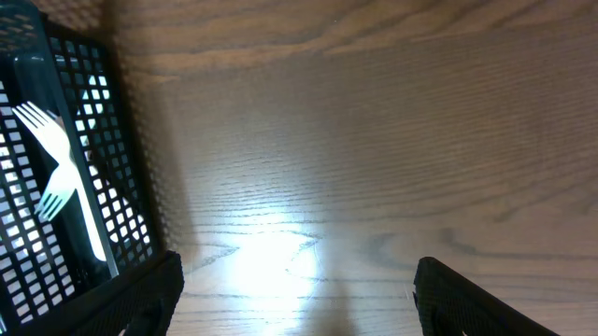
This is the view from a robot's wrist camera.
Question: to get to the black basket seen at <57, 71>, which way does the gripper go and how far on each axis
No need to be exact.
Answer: Estimate: 17 cm left, 4 cm up and 15 cm forward.

